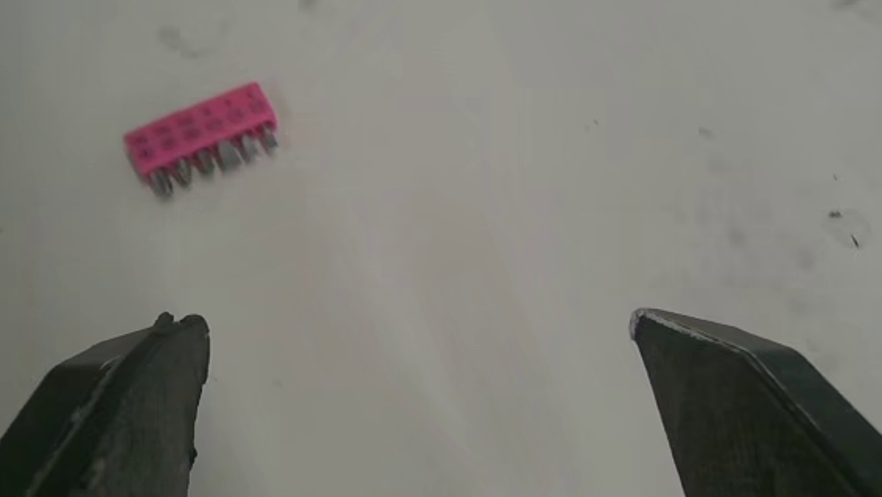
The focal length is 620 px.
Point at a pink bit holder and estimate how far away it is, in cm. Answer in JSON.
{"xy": [215, 134], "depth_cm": 20.3}
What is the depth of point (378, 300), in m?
0.19
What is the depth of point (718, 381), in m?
0.08
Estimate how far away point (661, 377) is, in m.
0.09
